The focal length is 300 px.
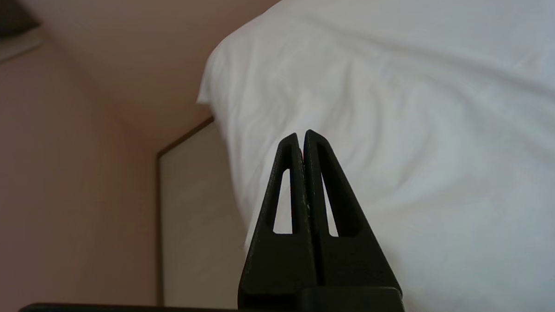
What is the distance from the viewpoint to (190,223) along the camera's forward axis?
1.351m

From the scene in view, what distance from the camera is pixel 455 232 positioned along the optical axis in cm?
26.9

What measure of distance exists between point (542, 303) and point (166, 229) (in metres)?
1.404

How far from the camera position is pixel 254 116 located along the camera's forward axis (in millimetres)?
735

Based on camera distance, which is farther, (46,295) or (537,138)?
(46,295)

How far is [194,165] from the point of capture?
162.8 cm

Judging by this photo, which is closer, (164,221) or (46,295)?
(46,295)

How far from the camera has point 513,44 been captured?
1.453 ft

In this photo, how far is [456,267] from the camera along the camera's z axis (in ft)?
0.836

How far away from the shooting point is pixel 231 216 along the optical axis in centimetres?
126.9

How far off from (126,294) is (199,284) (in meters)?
0.249

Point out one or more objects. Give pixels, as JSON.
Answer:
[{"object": "duvet", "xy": [394, 101]}]

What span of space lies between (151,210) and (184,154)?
0.408m

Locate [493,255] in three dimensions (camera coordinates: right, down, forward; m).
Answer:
(0.180, 0.083, 0.250)

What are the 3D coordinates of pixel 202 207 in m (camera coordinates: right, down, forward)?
(-0.343, 0.237, 1.385)

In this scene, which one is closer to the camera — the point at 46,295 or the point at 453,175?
the point at 453,175

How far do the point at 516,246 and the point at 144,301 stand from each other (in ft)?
3.924

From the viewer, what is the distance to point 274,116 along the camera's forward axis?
679 millimetres
